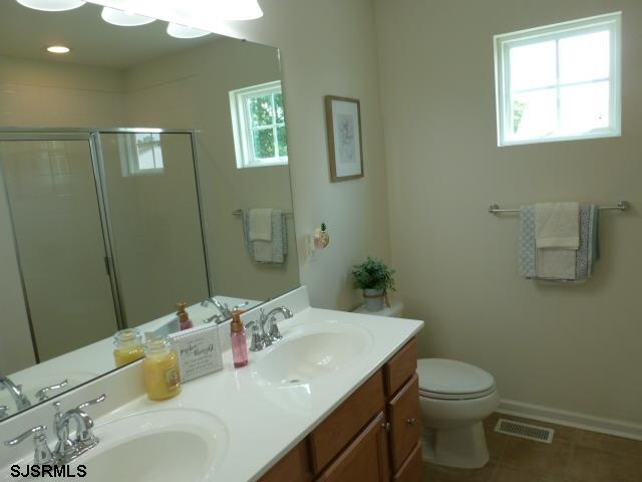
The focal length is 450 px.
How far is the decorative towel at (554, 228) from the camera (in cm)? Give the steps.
Edge pixels: (556, 202), (556, 248)
True span ~ 23.7 cm
Span in the image = 248 - 202 = 46 px
Depth = focal length * true span / span in the image = 450 * 23.7 / 46 = 231.8 cm
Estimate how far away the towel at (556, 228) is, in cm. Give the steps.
Edge pixels: (556, 202), (556, 248)
True span ~ 23.6 cm
Span in the image = 248 - 202 = 46 px
Depth = focal length * true span / span in the image = 450 * 23.6 / 46 = 230.9 cm
